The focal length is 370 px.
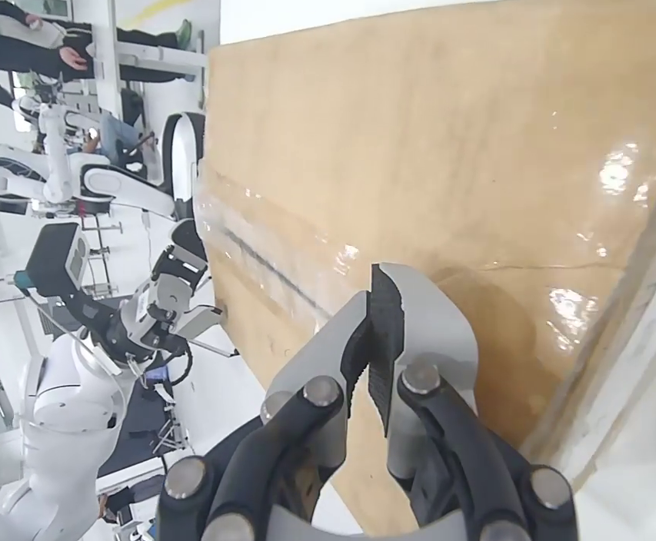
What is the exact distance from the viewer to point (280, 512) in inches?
2.42

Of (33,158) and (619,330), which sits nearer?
(619,330)

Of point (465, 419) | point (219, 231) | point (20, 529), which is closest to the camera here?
point (465, 419)

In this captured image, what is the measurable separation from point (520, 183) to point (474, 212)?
1.6 centimetres

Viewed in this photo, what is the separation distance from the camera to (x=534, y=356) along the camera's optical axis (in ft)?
0.295

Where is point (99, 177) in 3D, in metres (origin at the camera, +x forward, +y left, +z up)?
(1.998, 1.153, 0.468)

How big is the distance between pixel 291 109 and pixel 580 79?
138mm

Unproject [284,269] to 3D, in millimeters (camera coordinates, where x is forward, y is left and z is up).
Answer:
(207, 24, 1)

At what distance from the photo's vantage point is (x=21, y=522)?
507 millimetres

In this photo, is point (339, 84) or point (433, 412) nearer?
point (433, 412)

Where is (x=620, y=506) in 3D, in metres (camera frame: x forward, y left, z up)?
(0.209, -0.198, -0.162)

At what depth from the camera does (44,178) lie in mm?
1847

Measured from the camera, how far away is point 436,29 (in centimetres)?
10.8

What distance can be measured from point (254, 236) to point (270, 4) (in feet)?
1.431

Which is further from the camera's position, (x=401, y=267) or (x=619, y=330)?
(x=401, y=267)

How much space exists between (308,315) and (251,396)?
275.1cm

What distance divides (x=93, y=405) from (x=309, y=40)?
43.2 centimetres

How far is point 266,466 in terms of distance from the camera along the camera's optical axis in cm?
6.8

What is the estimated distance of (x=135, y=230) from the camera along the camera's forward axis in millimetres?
4691

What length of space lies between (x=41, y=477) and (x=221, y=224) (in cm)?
44.4

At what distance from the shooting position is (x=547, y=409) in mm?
88

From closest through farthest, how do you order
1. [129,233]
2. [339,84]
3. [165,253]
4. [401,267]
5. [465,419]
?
[465,419] < [401,267] < [339,84] < [165,253] < [129,233]

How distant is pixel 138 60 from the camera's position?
6.020 feet
